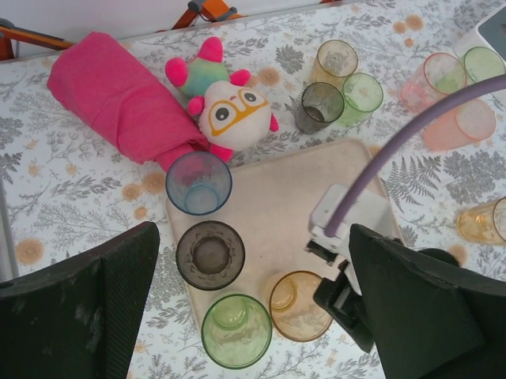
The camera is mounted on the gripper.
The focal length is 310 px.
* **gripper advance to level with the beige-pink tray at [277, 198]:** 0.26 metres.
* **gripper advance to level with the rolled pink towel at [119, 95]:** 0.33 metres.
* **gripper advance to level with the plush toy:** 0.32 metres.
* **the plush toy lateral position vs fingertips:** Left by 0.04 metres.
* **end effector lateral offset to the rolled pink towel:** Left by 0.20 metres.
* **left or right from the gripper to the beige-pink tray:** Right.
